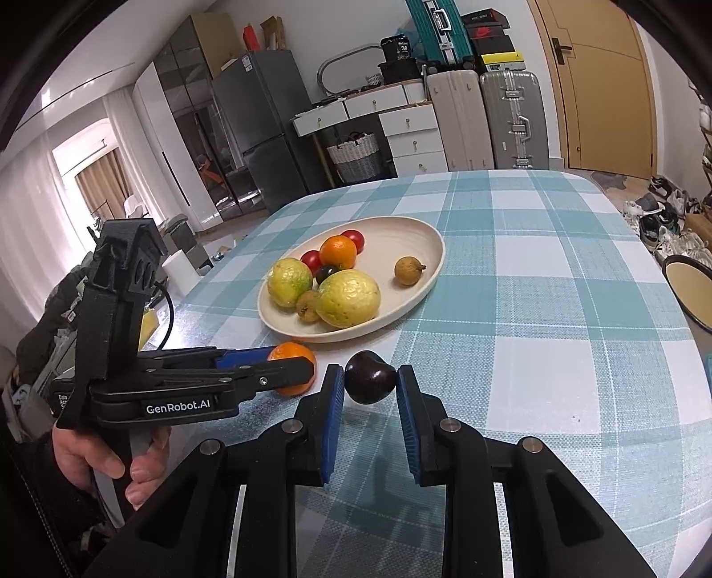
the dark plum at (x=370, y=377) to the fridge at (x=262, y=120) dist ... 2.46 metres.
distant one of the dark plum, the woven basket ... The woven basket.
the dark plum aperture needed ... 0.03 metres.
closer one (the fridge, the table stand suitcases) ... The table stand suitcases.
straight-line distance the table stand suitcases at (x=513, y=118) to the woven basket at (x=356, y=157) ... 1.15 metres.
